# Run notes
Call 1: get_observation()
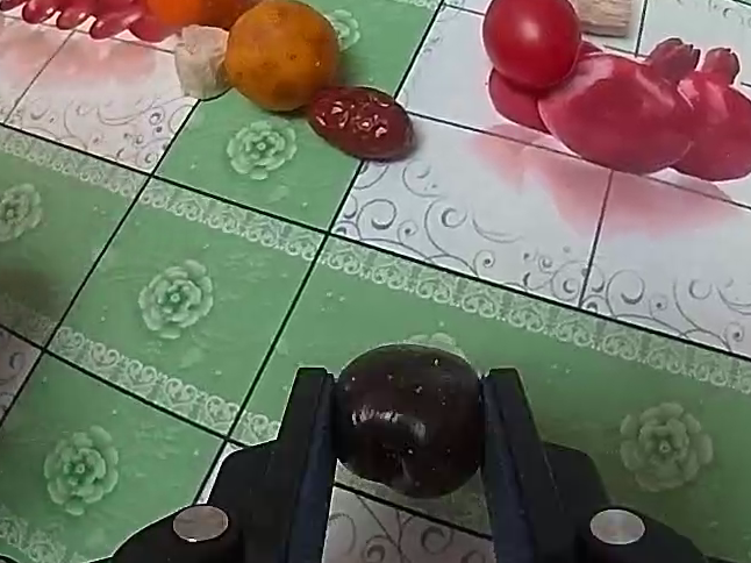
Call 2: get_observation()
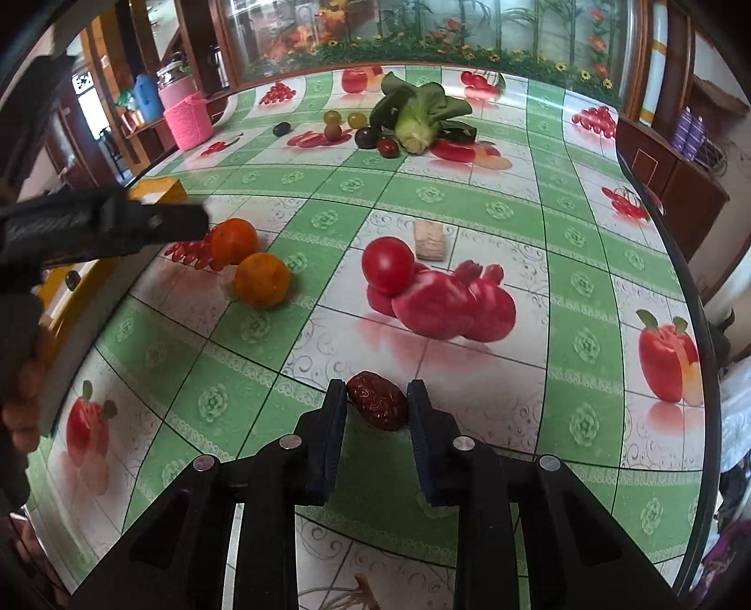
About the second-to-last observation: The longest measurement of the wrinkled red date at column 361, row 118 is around 30 mm.
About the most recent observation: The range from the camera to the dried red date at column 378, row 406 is 113 mm.
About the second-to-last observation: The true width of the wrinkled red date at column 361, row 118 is 19 mm.
